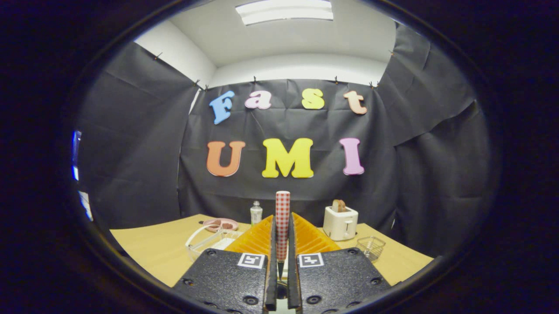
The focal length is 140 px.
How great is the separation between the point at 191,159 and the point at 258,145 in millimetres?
562

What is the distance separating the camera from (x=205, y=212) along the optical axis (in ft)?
2.842

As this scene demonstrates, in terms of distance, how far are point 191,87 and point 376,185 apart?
188.8 cm

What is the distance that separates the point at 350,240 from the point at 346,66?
2129mm

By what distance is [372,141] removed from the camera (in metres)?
0.965

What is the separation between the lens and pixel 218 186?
0.918 metres

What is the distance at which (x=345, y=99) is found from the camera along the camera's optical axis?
3.496 feet

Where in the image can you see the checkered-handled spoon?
(283, 218)

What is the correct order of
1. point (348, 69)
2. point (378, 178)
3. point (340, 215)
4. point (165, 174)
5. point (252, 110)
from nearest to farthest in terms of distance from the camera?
point (340, 215) < point (165, 174) < point (378, 178) < point (252, 110) < point (348, 69)

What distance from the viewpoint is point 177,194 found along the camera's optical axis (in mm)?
843

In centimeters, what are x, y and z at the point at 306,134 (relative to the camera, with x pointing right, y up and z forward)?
(16.7, 22.4, 101.0)

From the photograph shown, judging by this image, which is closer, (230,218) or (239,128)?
(230,218)

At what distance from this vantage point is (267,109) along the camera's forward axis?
106.5 centimetres

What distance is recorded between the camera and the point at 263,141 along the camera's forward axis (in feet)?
3.292

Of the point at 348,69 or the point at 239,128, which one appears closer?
the point at 239,128

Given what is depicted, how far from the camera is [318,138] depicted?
100.1 cm

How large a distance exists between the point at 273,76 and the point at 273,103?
1.713 feet

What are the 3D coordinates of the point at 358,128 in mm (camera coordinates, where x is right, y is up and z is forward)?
(604, 299, 990)
